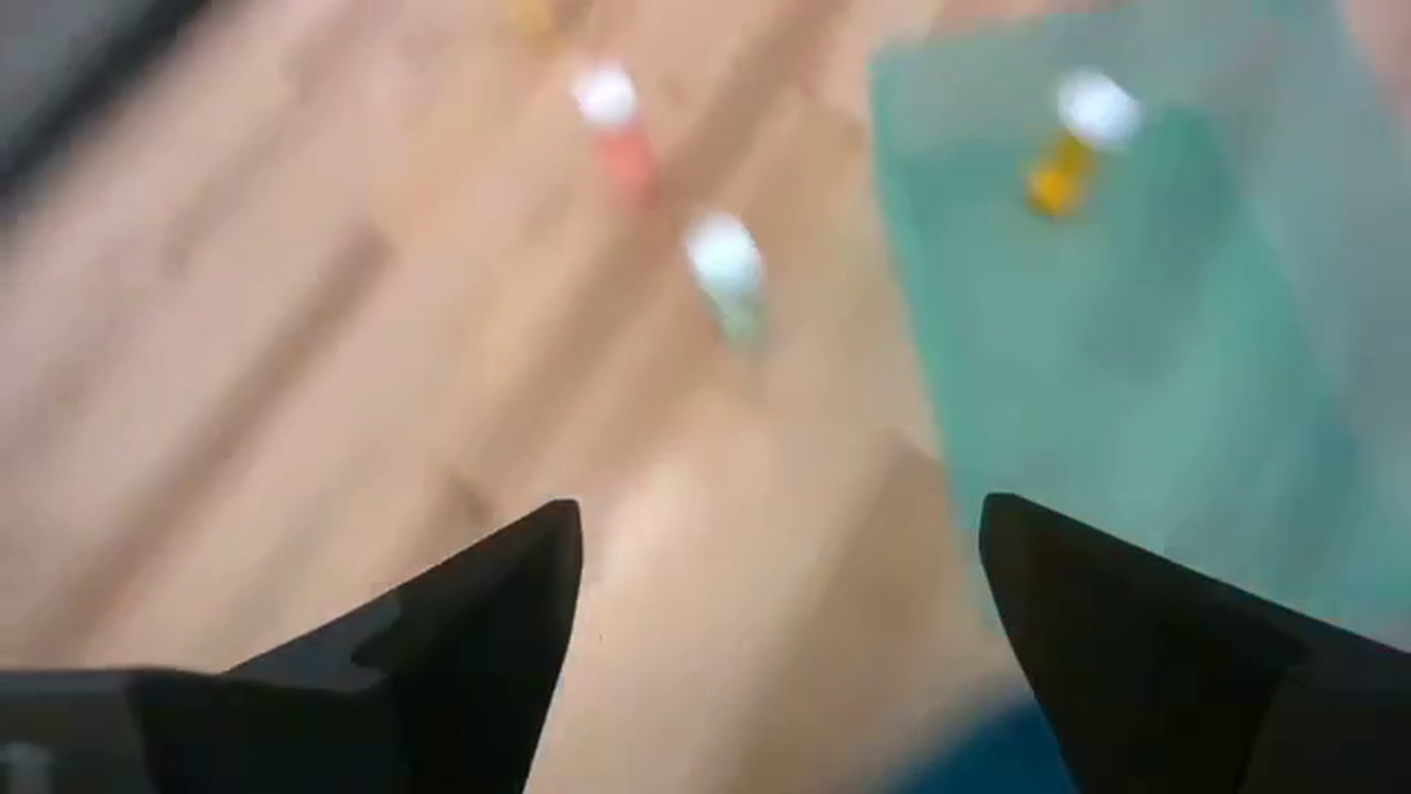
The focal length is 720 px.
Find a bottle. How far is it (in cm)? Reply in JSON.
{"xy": [1099, 111], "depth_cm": 28.6}
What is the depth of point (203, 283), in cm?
38.0
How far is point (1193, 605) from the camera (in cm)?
6.8
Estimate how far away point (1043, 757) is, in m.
0.27
